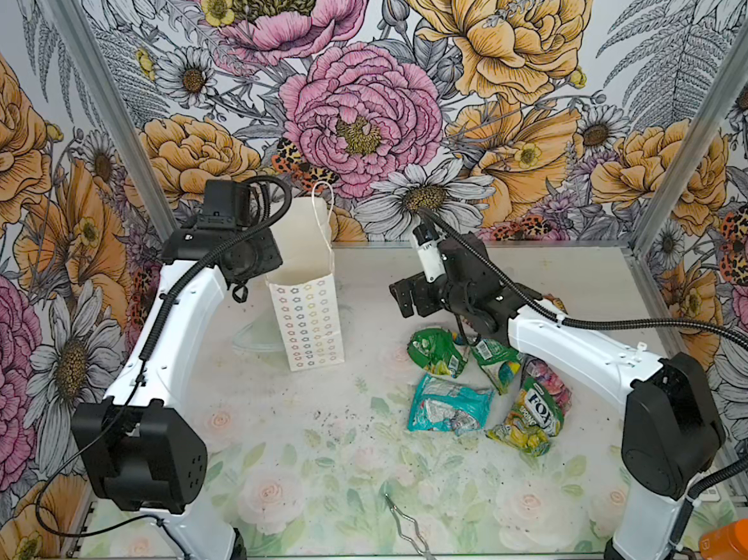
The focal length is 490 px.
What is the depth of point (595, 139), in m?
1.05
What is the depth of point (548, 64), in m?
0.93
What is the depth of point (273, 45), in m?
0.90
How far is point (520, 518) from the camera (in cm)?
82.7
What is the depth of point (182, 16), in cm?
86.1
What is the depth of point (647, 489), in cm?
52.4
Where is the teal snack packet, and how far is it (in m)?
(438, 404), 0.903 m
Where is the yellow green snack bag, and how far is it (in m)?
(542, 403), 0.850 m
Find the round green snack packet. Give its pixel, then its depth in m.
(432, 348), 0.971 m
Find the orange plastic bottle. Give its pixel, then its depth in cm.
(741, 541), 70.5 cm
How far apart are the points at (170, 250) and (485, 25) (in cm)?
68.0
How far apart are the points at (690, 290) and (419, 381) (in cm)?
64.5
